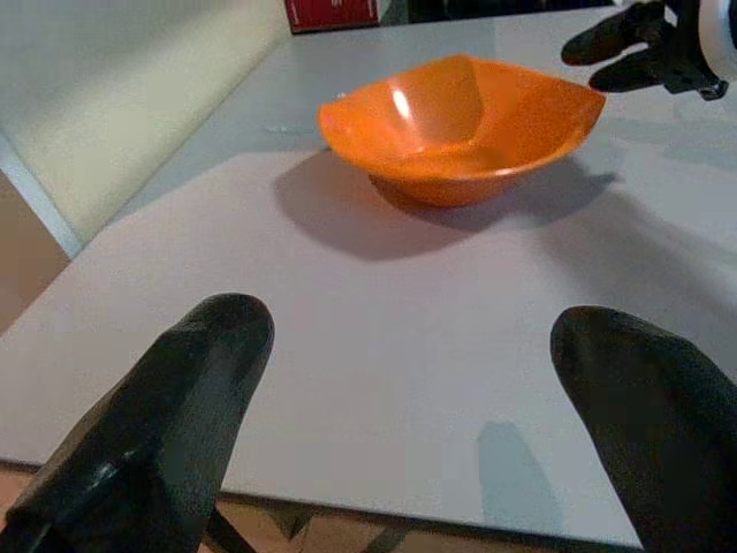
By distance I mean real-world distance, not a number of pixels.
dist the spot at pixel (96,154) to the spot at pixel (203,262) = 162 mm.
dist the spot at pixel (83,362) to the spot at pixel (555,255) = 296 mm.
dist the spot at pixel (506,461) to the spot at pixel (600,319) = 137 mm.
the spot at pixel (506,461) camera depth = 203 mm.
estimated depth of the spot at pixel (203,262) = 341 mm.
the spot at pixel (574,216) camera range = 315 mm.
the spot at pixel (600,319) camera distance = 87 mm.
the spot at pixel (83,362) depth value = 283 mm.
